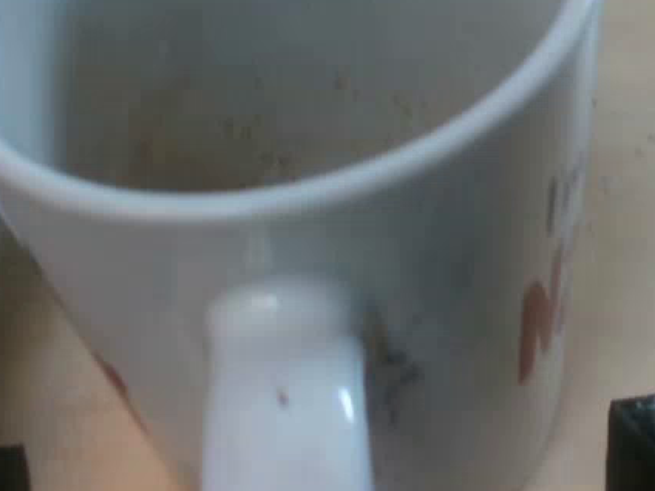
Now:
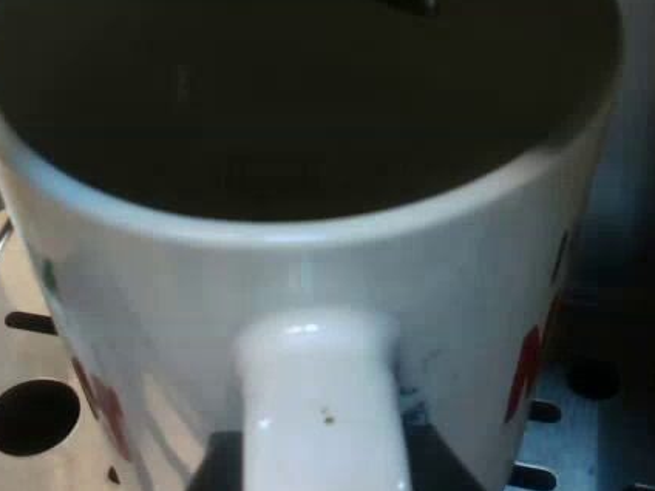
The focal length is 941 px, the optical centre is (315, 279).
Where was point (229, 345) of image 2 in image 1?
moved
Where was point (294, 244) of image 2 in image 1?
moved
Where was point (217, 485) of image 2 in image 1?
on the gripper
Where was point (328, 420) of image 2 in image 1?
moved
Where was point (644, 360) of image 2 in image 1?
out of view
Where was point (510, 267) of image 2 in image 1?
moved
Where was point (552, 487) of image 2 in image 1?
out of view
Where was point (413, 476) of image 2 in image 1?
on the gripper
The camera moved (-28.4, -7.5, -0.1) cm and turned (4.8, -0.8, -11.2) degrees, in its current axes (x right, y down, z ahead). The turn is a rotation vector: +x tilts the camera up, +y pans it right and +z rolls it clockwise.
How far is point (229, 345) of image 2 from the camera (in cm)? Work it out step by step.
In image 1: it moved, so can't triangulate
Depth ≈ 11.0 cm
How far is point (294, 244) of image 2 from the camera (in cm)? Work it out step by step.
In image 1: it moved, so can't triangulate
Depth ≈ 9.9 cm
